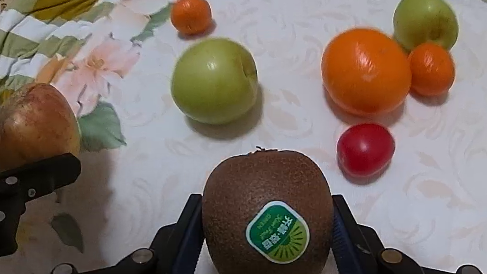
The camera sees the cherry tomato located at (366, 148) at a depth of 14 cm.
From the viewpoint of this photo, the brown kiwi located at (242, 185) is 9 cm away.
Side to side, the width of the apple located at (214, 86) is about 5 cm.
